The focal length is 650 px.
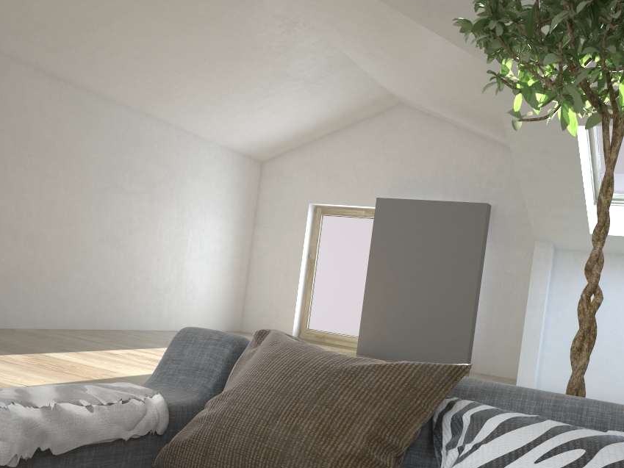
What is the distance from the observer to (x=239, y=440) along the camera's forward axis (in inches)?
47.1

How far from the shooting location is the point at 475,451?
1.03 metres

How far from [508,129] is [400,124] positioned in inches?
152

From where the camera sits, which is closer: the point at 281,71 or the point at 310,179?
the point at 281,71

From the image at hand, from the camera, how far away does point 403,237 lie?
9.04m

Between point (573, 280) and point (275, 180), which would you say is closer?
point (573, 280)

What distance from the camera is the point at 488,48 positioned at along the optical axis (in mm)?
1658

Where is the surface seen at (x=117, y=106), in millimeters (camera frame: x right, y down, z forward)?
(-2341, -1516, 8162)

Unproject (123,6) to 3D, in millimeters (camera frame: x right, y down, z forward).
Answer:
(-1788, -2141, 6531)

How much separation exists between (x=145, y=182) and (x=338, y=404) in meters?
7.82

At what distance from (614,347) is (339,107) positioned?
4.88 m

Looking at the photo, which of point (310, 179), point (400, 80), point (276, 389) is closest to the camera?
point (276, 389)

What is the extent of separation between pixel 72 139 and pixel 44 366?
350cm

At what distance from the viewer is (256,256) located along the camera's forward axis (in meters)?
10.6

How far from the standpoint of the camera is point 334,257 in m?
10.1

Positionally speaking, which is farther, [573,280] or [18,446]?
[573,280]

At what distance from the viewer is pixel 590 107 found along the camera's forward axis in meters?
1.55

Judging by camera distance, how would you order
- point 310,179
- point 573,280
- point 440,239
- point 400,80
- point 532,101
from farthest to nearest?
point 310,179 → point 440,239 → point 400,80 → point 573,280 → point 532,101

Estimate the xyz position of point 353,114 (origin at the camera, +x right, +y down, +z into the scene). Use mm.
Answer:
(608, -1730, 9759)

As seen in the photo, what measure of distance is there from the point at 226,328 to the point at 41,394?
9174 mm

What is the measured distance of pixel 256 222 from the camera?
35.1 feet

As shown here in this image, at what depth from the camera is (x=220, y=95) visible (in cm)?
848

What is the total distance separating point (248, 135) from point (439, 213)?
303 cm
